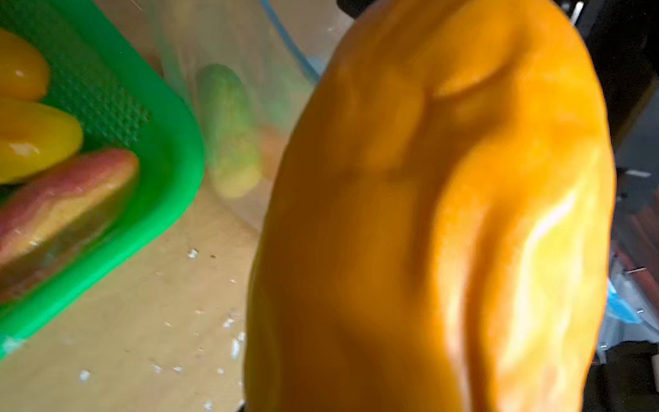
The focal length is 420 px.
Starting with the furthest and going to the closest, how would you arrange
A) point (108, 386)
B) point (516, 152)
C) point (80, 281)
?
point (108, 386) > point (80, 281) > point (516, 152)

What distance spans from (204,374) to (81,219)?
14.5 centimetres

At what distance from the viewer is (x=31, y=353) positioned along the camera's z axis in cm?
32.1

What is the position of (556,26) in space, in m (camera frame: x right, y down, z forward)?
(0.039, -0.029, 0.065)

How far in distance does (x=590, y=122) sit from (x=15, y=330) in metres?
0.271

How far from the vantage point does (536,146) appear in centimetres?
6.1

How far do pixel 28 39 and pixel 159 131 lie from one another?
0.112 m

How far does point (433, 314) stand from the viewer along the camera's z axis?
63 millimetres

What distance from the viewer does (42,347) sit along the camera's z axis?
325 mm

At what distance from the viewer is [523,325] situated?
63 millimetres

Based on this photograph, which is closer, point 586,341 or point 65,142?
point 586,341

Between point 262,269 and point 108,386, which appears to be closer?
point 262,269

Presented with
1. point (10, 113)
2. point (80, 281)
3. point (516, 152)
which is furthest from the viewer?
point (10, 113)

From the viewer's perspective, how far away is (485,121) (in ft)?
0.202

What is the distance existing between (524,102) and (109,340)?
352 millimetres

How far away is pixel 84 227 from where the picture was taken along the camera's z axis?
0.303 m

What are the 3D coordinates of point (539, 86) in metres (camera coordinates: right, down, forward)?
(0.034, -0.018, 0.062)

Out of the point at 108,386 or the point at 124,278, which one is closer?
the point at 108,386

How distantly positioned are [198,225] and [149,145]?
9.9 centimetres

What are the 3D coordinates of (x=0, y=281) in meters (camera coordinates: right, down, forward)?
(-0.186, 0.038, 0.281)

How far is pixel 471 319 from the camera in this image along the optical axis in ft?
0.210

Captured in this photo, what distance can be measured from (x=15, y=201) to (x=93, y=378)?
124mm

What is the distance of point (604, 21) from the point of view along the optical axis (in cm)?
10.3
